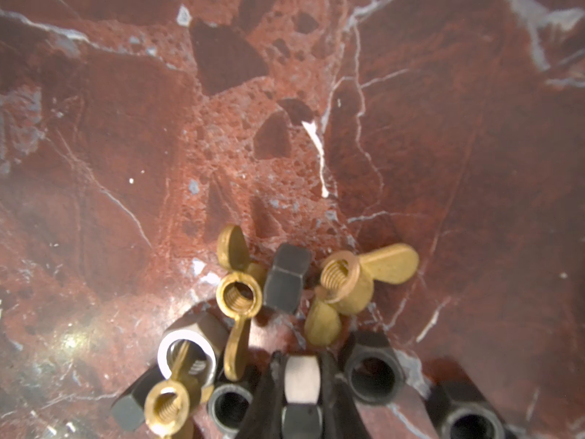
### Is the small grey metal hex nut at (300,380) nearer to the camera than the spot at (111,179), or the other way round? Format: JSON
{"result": "small grey metal hex nut at (300,380)"}

